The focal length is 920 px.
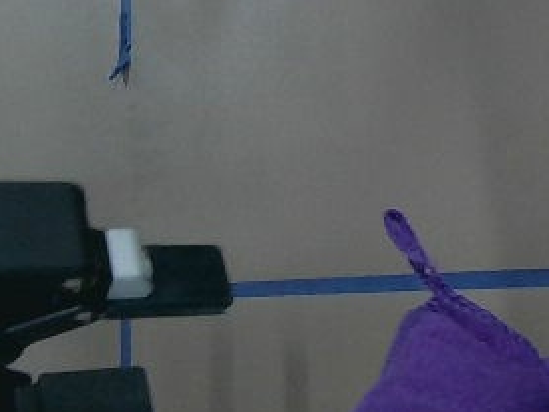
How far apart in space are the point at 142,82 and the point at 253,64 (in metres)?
0.10

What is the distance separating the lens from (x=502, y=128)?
1.589 feet

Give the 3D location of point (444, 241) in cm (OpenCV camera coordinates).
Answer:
(9.4, 2.0, 50.2)

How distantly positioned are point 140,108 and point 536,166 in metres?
0.30

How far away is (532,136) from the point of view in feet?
1.55

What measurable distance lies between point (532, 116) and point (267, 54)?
192 millimetres

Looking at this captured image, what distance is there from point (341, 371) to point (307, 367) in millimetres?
25

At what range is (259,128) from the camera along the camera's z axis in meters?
0.59

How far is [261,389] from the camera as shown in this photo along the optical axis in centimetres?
57.7

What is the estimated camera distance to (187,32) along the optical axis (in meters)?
0.64

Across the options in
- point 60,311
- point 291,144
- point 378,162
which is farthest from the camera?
point 291,144

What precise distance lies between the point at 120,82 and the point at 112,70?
0.49 inches

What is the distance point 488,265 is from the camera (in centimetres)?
48.3

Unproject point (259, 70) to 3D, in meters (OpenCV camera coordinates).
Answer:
(-0.009, -0.087, 0.598)

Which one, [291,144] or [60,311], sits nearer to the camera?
[60,311]

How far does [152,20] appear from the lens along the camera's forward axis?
0.67 meters

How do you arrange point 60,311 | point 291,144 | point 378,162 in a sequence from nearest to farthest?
point 60,311
point 378,162
point 291,144

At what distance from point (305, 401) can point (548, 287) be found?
6.75 inches

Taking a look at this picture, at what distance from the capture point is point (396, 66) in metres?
0.53

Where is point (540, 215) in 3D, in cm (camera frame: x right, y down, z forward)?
(13.8, 0.5, 46.6)

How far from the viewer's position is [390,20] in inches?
21.13
